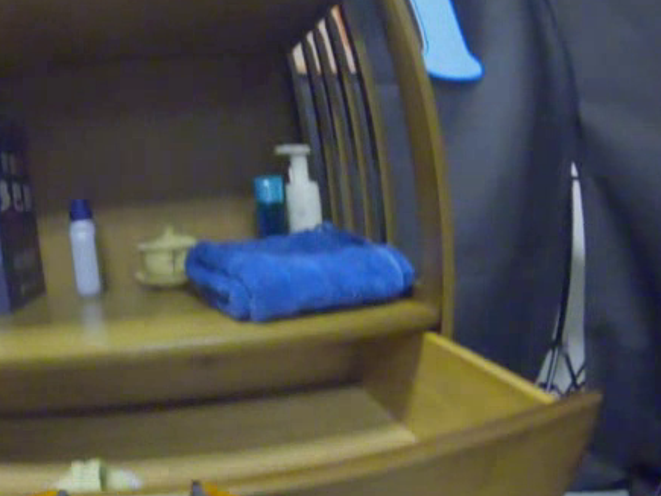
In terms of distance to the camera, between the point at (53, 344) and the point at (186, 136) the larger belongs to the point at (186, 136).
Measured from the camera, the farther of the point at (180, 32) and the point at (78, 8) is the point at (180, 32).
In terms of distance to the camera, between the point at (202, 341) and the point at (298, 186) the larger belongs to the point at (298, 186).
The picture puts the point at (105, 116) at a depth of 63cm.
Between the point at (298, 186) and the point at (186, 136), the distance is 19cm.
